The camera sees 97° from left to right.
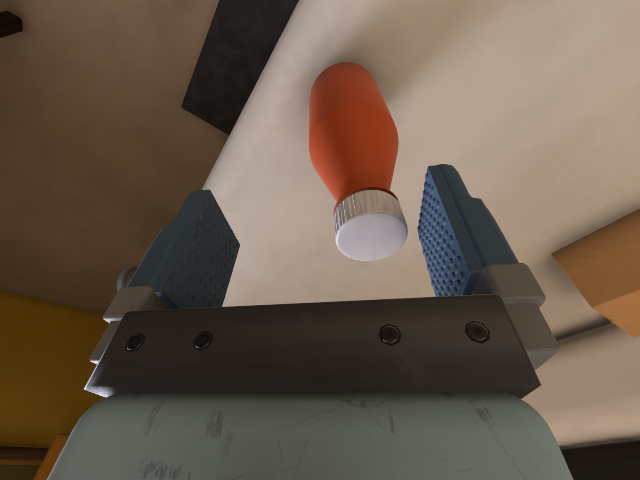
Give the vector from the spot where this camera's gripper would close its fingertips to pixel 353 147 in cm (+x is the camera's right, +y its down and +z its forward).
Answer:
(1.8, -3.7, 2.2)

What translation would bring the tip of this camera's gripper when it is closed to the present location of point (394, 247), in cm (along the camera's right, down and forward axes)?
(3.6, 1.7, 0.6)

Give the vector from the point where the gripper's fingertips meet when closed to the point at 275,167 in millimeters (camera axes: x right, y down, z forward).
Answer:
(-47, -63, 167)

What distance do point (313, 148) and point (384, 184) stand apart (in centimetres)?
5.8

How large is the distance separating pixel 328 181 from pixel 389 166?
35 millimetres

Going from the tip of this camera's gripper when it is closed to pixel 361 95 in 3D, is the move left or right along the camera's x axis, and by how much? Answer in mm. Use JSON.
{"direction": "right", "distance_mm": 26}

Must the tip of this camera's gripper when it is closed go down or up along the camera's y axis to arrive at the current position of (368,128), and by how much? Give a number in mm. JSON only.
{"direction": "up", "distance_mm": 49}

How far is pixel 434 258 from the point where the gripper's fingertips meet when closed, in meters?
0.05

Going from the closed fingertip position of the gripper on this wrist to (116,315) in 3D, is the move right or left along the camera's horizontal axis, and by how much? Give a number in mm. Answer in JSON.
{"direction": "left", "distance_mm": 59}

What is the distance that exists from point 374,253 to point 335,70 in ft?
0.51

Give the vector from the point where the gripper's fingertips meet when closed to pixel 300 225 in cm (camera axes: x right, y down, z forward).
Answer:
(-2.5, -0.5, 22.9)

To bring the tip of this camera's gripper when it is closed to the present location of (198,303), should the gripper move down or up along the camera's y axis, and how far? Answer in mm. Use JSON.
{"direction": "down", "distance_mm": 38}

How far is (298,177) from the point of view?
307 millimetres

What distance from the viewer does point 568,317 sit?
562 mm

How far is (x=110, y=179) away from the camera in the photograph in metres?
1.19

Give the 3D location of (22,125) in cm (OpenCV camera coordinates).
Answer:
(-107.5, -41.4, 101.6)

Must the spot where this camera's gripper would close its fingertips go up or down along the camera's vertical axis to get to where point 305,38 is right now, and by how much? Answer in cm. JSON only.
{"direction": "up", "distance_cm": 14.3}

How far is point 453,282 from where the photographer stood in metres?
0.09

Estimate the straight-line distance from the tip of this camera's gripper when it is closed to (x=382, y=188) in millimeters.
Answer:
32

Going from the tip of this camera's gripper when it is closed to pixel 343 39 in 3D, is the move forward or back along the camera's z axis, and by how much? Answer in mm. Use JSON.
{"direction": "forward", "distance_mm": 86}
